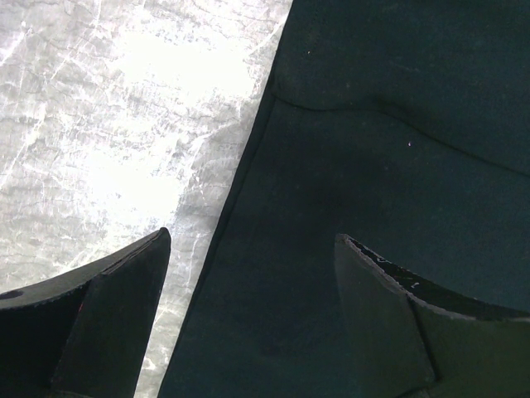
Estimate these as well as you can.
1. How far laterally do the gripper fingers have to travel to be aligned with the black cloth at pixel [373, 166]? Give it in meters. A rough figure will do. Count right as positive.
+0.08
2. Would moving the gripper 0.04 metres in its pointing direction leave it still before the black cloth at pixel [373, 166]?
yes
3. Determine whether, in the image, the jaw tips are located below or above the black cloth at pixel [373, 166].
below
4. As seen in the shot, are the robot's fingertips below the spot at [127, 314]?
no
